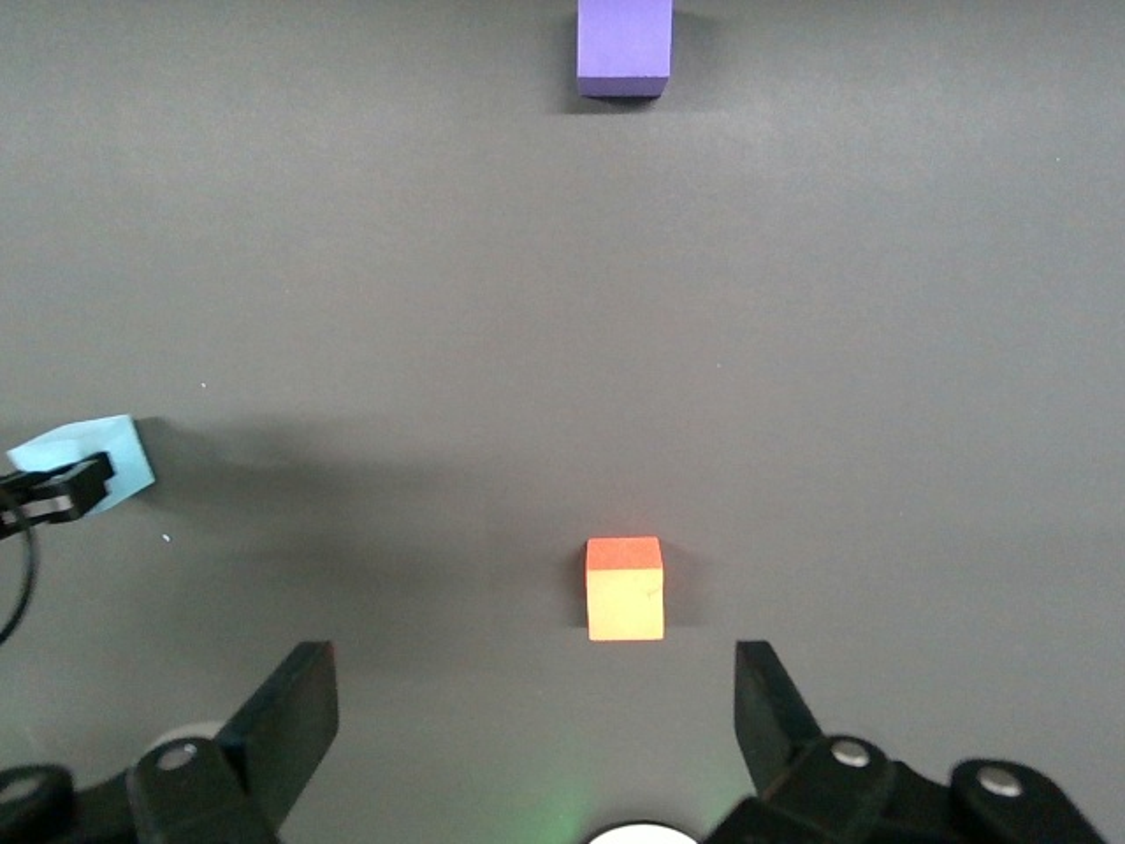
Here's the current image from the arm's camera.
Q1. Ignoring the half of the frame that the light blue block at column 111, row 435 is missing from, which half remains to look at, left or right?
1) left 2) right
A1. 1)

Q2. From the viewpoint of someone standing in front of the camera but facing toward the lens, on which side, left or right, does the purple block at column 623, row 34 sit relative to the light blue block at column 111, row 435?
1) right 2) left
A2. 2)

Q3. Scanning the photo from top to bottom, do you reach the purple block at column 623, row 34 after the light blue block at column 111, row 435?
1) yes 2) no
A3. 2)

